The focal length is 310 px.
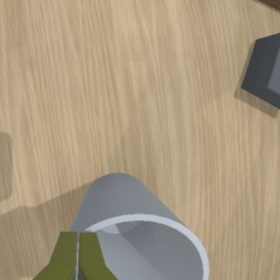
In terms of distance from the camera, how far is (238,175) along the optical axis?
0.809 ft

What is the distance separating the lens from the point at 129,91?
0.223 meters

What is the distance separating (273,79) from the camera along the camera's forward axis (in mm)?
194

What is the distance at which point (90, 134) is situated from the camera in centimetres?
22.3

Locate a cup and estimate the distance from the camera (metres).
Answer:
[144, 248], 0.206 metres

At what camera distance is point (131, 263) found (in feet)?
0.647

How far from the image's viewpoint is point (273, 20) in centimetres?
23.2
